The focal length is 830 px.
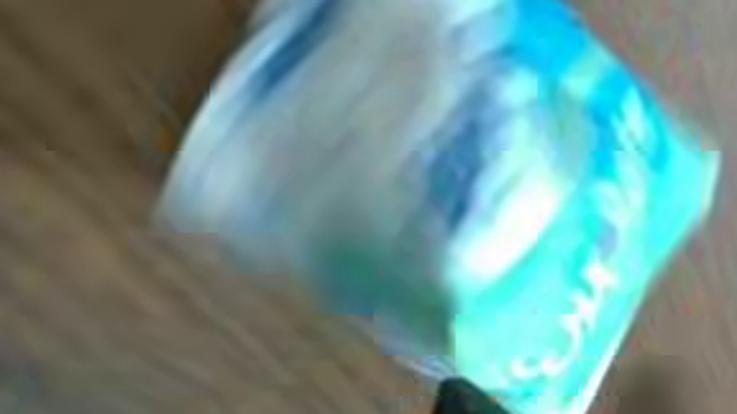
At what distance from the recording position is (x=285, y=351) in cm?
12.7

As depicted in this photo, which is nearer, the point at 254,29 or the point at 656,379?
the point at 254,29

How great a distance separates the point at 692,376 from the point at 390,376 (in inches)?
4.28

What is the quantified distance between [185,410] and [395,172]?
4.7cm

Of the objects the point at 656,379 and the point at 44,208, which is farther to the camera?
the point at 656,379

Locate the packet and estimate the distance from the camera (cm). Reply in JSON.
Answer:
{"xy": [454, 185], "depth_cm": 9.7}

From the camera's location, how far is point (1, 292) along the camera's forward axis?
0.304ft

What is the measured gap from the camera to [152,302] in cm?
10.8

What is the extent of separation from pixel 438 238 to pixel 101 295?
0.138ft

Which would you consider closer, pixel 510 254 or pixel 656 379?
pixel 510 254

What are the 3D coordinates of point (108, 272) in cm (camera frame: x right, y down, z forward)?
(-3.3, 0.8, 10.3)

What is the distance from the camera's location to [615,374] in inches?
7.77

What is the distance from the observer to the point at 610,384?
0.20 metres

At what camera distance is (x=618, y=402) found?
0.20 metres

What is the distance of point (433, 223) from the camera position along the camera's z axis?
0.318 ft

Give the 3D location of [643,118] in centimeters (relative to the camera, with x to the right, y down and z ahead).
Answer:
(3.5, -1.2, 11.8)

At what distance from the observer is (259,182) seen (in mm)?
103

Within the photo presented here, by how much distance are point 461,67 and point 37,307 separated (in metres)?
0.06
